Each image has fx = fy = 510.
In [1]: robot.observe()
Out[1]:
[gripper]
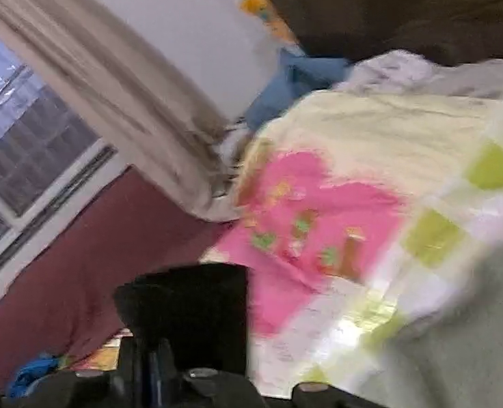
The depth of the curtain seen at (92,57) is 2.04 m.
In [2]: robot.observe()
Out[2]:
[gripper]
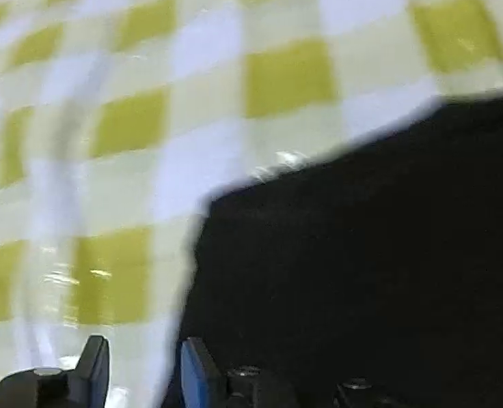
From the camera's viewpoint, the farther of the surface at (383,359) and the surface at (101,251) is the surface at (101,251).
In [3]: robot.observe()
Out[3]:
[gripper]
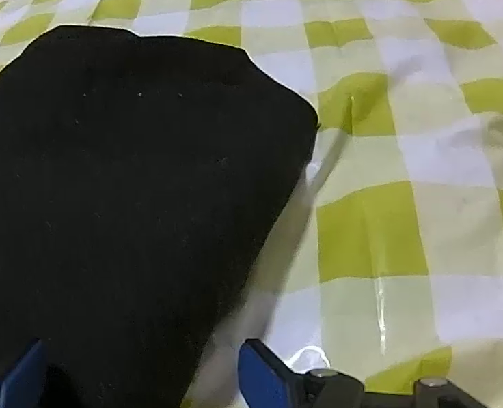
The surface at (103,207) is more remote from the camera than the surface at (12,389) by 0.12 m.
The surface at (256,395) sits 0.12 m from the camera.
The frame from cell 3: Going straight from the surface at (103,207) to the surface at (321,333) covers 0.11 m.
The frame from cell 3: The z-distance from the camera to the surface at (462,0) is 0.42 m.
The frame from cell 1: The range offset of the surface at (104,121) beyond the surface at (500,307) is 1.76 m.
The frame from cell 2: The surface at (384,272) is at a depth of 0.20 m.
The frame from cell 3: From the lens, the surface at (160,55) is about 0.28 m away.
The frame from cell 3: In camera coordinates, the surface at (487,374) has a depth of 0.18 m.
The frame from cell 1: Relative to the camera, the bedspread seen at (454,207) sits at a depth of 0.51 m.
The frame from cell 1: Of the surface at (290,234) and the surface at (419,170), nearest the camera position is the surface at (419,170).
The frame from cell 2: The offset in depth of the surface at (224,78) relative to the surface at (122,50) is -0.06 m.
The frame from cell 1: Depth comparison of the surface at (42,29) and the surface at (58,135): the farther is the surface at (58,135).
